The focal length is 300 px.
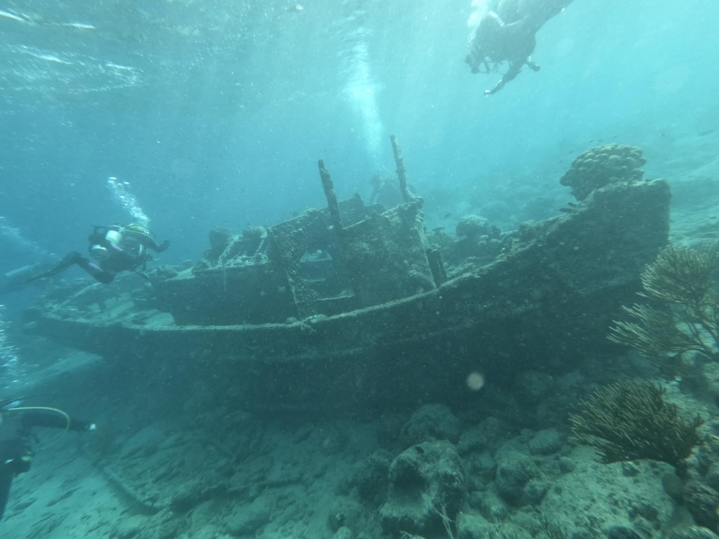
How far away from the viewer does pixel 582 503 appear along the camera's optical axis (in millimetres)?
3336

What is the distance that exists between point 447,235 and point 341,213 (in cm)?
647

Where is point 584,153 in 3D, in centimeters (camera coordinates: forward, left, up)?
(901, -668, 346)

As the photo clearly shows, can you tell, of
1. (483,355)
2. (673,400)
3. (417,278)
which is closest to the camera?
(673,400)

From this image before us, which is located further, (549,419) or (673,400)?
(549,419)

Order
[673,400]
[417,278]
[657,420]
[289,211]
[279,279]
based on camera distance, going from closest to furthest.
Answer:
[657,420], [673,400], [417,278], [279,279], [289,211]

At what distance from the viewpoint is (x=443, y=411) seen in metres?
6.01

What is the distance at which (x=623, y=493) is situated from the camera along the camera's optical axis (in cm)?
313

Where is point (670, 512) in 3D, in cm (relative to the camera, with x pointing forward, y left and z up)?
(275, -282, -220)

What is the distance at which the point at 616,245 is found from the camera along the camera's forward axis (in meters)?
5.34

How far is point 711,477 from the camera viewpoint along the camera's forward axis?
2.52 metres

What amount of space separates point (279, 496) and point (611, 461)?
19.7ft

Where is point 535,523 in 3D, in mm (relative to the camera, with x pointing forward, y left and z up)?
(3564, -2069, -2995)

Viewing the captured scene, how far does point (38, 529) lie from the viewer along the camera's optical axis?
786 centimetres

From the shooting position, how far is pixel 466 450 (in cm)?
530

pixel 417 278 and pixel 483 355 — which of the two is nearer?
pixel 483 355

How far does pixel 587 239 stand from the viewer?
17.8ft

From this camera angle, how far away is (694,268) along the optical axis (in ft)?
13.2

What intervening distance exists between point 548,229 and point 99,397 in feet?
58.4

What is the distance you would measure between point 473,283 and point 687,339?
2.91 meters

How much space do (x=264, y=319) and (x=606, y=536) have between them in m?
9.55

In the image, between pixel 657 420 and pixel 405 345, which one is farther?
pixel 405 345

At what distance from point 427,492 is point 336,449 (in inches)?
124
